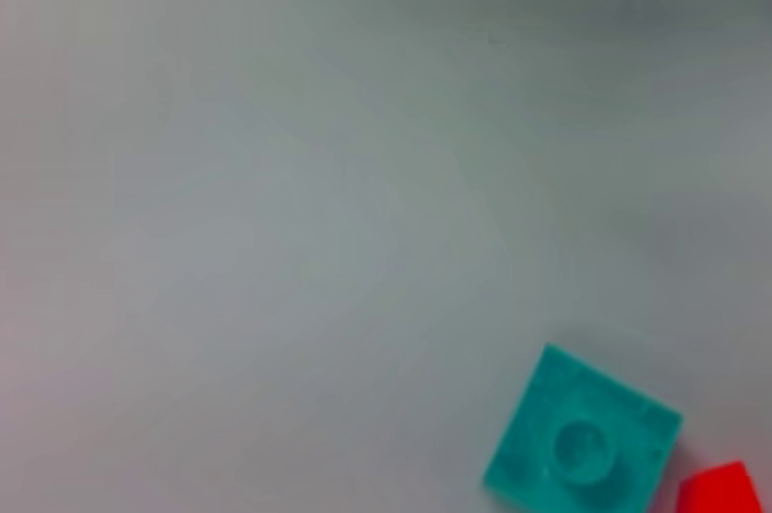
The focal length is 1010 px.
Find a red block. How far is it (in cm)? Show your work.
Pixel: (720, 502)
Edges: (678, 495), (757, 495)
Size in pixels = 757 - 678 = 79 px
Physical size ≈ 1.7 cm
Depth = focal length · physical size / size in pixels = 1010 · 1.7 / 79 = 21.7 cm
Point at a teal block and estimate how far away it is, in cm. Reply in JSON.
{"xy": [583, 456], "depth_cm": 21.5}
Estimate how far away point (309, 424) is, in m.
0.219
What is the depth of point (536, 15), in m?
0.265
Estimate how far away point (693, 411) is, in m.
0.225
